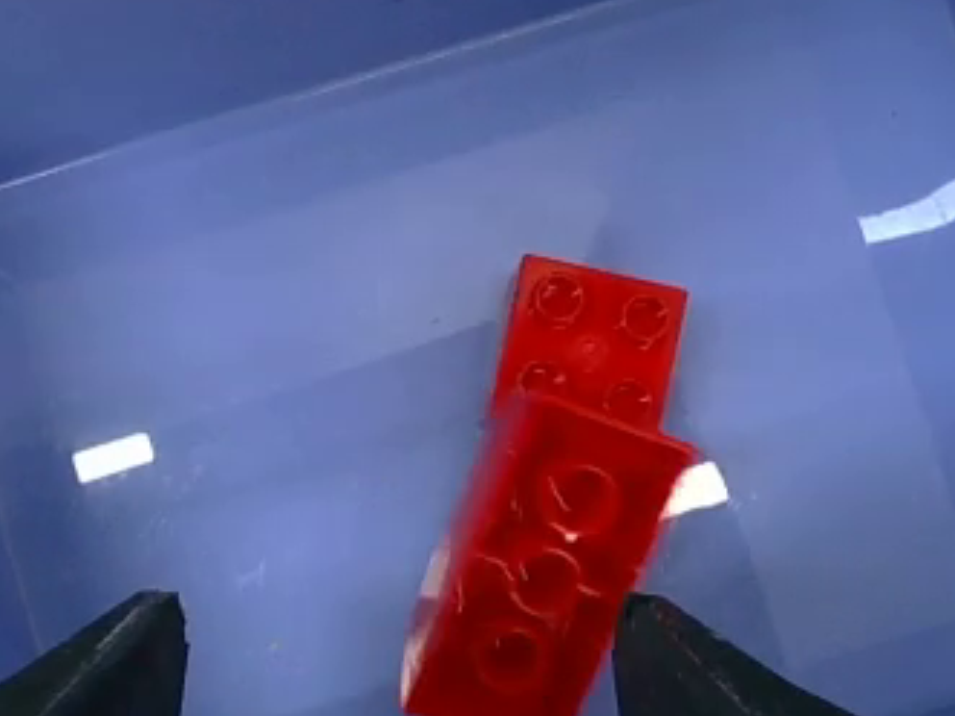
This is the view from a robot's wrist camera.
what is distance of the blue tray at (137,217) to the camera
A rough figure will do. I'd estimate 23 cm.
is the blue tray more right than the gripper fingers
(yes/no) No
